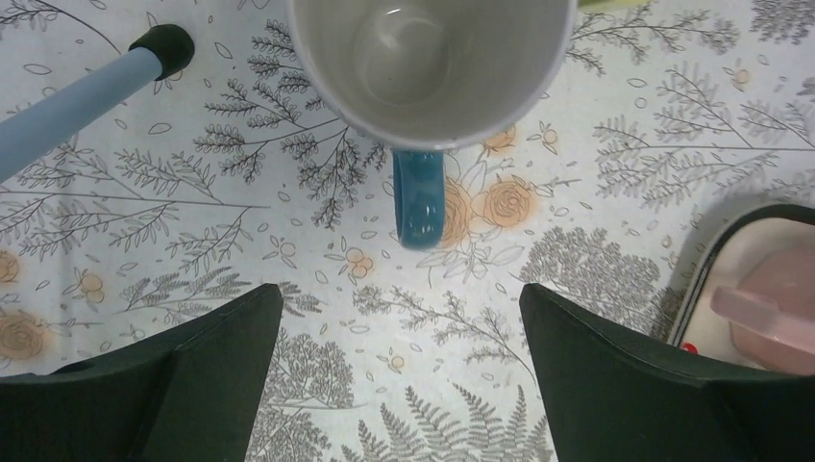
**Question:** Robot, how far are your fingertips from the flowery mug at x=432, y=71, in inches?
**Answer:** around 4.7 inches

